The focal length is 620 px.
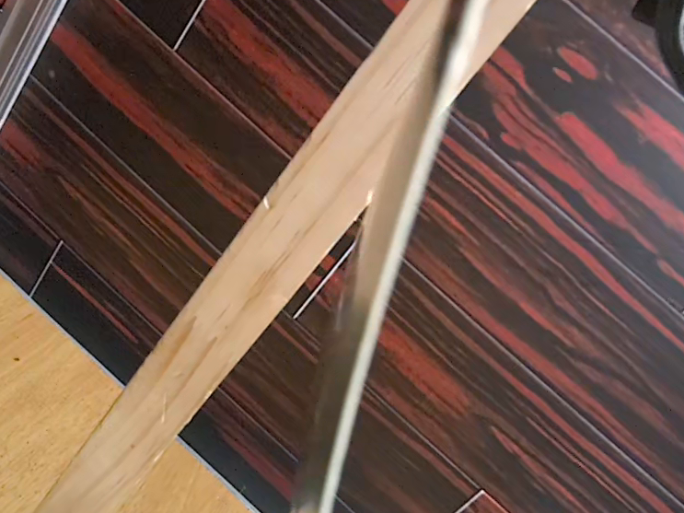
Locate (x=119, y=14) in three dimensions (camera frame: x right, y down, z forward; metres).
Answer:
(-0.193, -0.197, 0.507)

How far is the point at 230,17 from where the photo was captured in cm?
49.2

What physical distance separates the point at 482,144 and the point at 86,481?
360 mm

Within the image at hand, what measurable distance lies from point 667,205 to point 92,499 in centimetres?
43.1

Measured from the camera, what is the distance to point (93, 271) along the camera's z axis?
589 millimetres

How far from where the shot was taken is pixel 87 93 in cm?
53.4

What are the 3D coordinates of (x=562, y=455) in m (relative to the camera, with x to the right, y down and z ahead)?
(0.183, 0.155, 0.560)

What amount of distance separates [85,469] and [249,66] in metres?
0.339

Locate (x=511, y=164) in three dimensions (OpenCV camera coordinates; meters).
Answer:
(0.129, -0.068, 0.492)

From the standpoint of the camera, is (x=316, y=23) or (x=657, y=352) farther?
(x=657, y=352)

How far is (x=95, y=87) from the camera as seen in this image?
53.1 cm

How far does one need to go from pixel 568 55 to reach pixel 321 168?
1.107 feet

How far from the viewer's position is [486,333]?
53.7 centimetres

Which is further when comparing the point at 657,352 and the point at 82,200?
the point at 82,200

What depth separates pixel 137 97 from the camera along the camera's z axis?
52.7 centimetres

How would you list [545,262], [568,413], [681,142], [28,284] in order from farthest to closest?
1. [28,284]
2. [568,413]
3. [545,262]
4. [681,142]

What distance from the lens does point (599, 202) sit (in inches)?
19.31

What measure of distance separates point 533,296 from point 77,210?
415mm

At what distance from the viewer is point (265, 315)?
0.213m

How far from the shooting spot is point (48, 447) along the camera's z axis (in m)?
0.471

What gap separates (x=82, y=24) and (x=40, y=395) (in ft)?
0.985

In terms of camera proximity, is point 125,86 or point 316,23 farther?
point 125,86

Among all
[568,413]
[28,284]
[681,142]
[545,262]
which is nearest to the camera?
[681,142]
